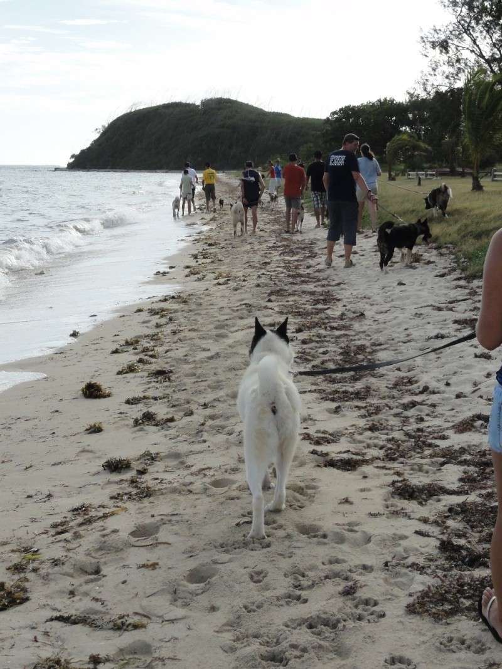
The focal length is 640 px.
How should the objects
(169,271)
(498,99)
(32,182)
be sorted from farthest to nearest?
(32,182) → (498,99) → (169,271)

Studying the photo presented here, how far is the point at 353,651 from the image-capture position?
260 centimetres

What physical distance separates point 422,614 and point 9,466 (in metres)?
3.11

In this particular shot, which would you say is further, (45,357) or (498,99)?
(498,99)

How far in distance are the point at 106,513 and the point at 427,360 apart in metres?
3.77

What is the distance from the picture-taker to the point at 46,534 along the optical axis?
3.67 meters

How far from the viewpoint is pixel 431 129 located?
4103 centimetres

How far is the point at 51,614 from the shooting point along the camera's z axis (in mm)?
2938

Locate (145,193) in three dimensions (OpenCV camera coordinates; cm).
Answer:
(-833, -1113, 5050)

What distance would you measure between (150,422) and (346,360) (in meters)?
2.34

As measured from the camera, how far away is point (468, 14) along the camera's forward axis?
33188 mm

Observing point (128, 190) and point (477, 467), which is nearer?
point (477, 467)

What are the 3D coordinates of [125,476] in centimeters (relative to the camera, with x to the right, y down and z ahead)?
(-86, 97, 438)

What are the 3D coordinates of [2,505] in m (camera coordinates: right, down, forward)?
(-1.57, 1.08, 4.04)

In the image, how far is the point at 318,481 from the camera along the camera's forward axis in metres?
4.20

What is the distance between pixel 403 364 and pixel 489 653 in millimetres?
4143

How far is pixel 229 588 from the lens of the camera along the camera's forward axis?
3.08 m

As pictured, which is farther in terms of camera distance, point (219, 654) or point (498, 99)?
point (498, 99)

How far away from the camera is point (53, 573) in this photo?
10.8ft

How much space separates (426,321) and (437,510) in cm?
431

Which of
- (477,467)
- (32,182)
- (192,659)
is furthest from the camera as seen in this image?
(32,182)

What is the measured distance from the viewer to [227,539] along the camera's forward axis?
11.6 feet

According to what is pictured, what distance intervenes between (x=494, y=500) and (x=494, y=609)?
1.16m
